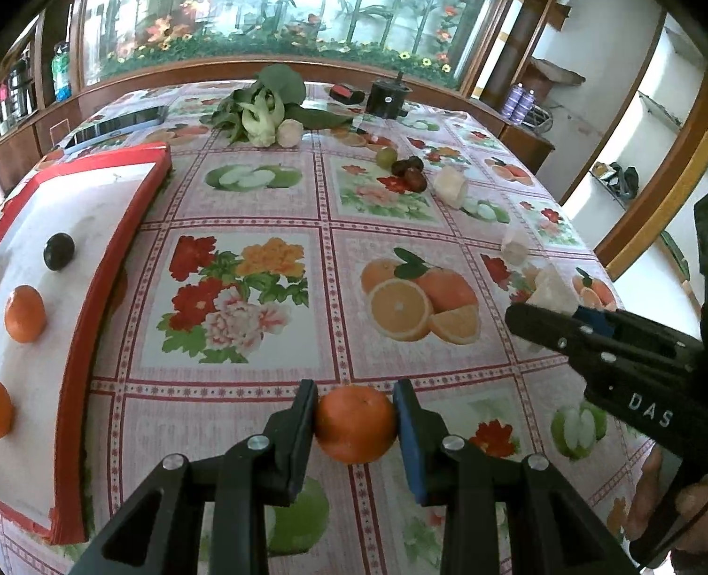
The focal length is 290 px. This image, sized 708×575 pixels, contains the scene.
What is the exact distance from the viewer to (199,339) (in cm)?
13.5

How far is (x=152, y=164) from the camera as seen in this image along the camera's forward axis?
204mm

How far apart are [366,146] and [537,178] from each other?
155.2cm

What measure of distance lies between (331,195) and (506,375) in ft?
0.639

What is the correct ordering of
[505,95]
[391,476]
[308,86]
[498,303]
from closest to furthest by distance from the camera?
1. [391,476]
2. [498,303]
3. [308,86]
4. [505,95]

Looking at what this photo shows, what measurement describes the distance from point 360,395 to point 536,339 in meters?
0.093

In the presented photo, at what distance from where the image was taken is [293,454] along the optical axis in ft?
0.228

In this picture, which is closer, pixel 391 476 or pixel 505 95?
pixel 391 476

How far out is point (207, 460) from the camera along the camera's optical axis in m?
0.067

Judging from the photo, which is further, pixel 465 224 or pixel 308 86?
pixel 308 86

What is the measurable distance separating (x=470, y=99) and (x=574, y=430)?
4.985 ft

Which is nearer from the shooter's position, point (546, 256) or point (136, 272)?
point (136, 272)

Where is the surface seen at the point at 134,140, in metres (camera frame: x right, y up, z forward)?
(-0.276, 0.195, 0.252)

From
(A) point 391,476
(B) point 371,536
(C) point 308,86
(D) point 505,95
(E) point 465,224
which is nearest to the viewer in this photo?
(B) point 371,536

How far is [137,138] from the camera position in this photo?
257 mm

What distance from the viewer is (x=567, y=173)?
1.142m

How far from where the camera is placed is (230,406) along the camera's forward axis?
11.9cm

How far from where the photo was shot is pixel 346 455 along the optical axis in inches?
3.70

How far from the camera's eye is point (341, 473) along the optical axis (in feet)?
0.367

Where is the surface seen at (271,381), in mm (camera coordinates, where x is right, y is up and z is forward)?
(-40, -45, 132)

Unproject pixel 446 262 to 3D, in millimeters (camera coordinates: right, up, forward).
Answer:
(73, 20, 220)

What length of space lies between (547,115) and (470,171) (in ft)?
4.637

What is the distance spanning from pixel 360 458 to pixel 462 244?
203mm
